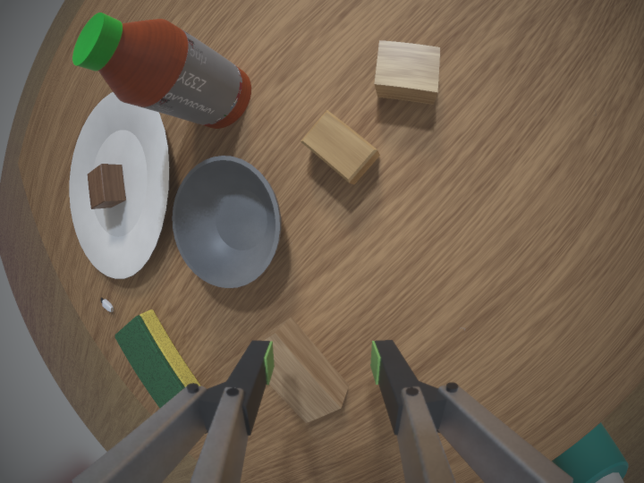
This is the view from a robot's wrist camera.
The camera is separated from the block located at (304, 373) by 7 in.
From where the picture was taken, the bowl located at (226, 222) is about 9 in away.
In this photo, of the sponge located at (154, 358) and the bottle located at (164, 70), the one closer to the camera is the bottle.
